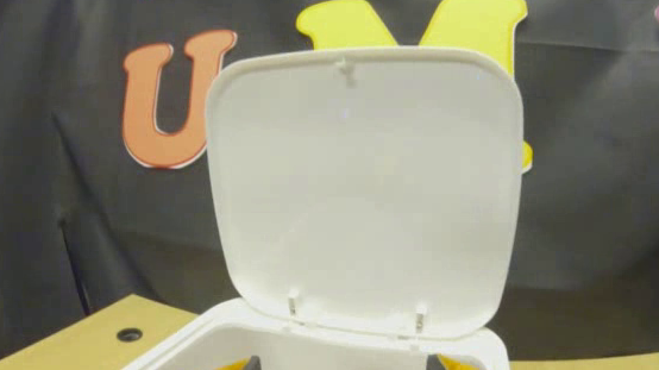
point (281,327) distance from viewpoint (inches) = 10
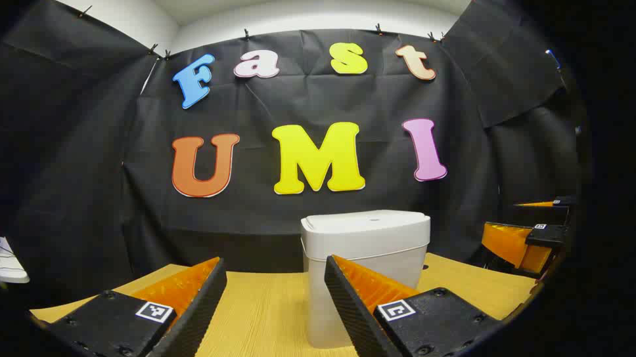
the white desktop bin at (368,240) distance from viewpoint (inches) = 9
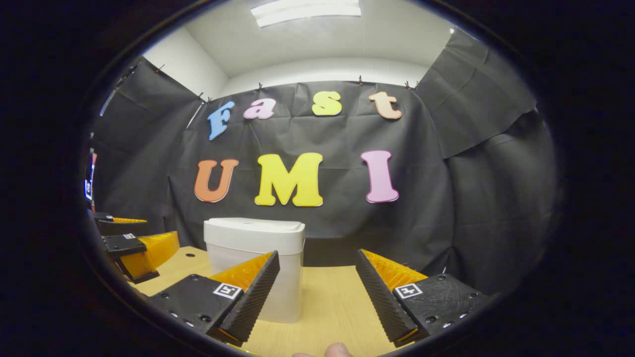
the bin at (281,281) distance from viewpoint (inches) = 9
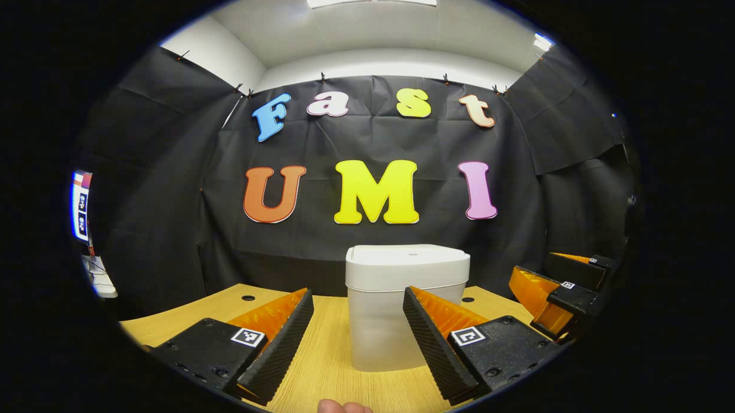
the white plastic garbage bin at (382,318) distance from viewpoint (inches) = 8
